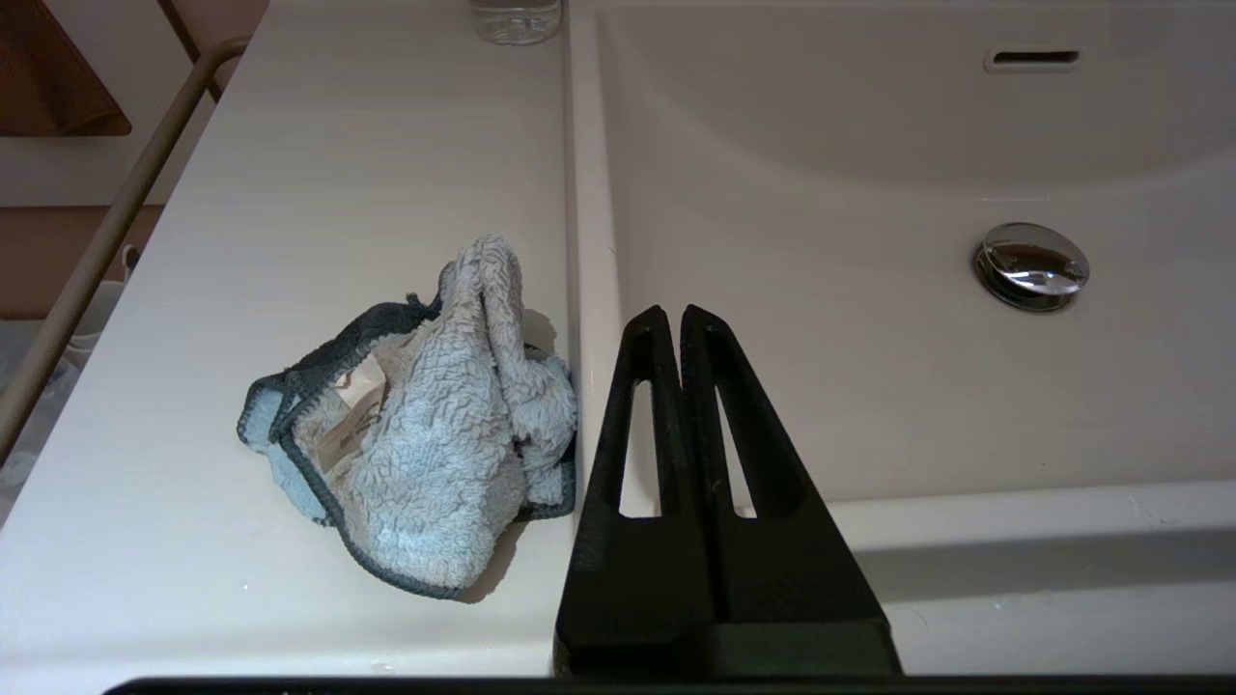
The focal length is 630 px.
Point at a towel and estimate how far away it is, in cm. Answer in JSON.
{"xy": [425, 426], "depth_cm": 19.8}
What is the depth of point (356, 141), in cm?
38.9
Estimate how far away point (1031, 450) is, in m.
0.310
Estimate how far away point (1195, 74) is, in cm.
41.8
